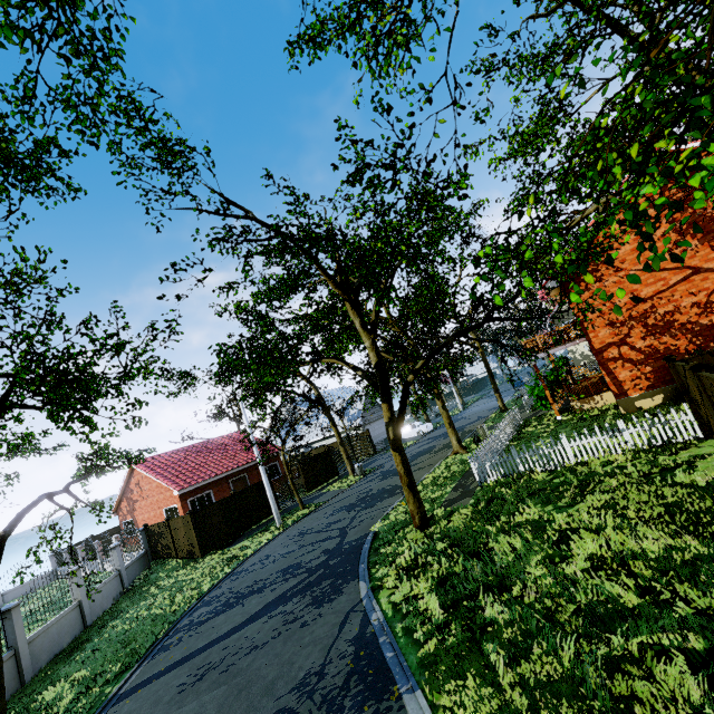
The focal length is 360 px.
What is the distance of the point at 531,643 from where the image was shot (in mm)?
5660

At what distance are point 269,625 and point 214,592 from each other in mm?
5636

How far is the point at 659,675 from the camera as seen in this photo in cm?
443

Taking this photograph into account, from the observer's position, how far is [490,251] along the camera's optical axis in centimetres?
479

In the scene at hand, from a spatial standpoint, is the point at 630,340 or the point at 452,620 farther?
the point at 630,340

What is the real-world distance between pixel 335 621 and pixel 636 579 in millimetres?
6427

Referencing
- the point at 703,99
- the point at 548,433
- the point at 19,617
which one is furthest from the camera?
the point at 548,433

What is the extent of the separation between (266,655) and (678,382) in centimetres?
1337

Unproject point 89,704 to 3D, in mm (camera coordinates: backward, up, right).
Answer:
(-8922, -8685, -6677)

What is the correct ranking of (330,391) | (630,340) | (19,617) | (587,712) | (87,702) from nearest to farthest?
(587,712) < (87,702) < (19,617) < (630,340) < (330,391)

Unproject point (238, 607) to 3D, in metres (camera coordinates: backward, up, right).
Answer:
(-11.64, -8.17, -3.87)

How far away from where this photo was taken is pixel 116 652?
11422 mm

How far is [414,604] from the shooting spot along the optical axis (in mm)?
8008

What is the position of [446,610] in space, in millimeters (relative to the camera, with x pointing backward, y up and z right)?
(-7324, -5207, 1842)

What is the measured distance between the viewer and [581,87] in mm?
3928

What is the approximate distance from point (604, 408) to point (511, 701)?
16.7 m

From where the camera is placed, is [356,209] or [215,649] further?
[356,209]

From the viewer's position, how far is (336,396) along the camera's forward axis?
54.4m

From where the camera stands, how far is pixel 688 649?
4730 millimetres

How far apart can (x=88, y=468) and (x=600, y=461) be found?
21.0m

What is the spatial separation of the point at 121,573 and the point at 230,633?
43.1 feet

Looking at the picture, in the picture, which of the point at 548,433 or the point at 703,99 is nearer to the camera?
the point at 703,99

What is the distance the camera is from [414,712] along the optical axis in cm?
540
